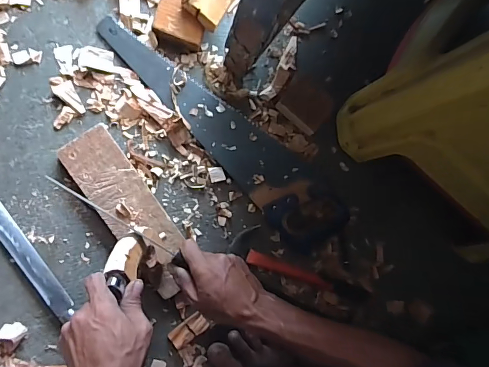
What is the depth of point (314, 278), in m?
0.637
